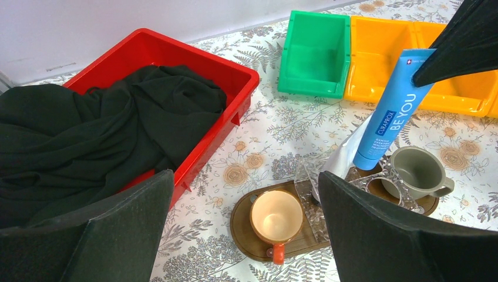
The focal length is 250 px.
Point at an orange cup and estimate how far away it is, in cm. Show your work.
Location: (277, 212)
Edge pixels: (250, 210), (295, 235)
Size in the image = √((295 - 250)² + (235 - 210)²) = 51 px
True size ≈ 5.9 cm
Depth = focal length × true size / size in the image = 250 × 5.9 / 51 = 28.9 cm
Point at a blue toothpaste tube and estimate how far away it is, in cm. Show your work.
Location: (401, 98)
Edge pixels: (379, 100), (411, 115)
Size in the image = √((411 - 379)² + (115 - 100)²) = 35 px
True size ≈ 3.1 cm
Depth = focal length × true size / size in the image = 250 × 3.1 / 35 = 22.1 cm
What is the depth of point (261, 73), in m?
0.541
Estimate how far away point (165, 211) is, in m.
0.137
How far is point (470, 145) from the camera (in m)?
0.429
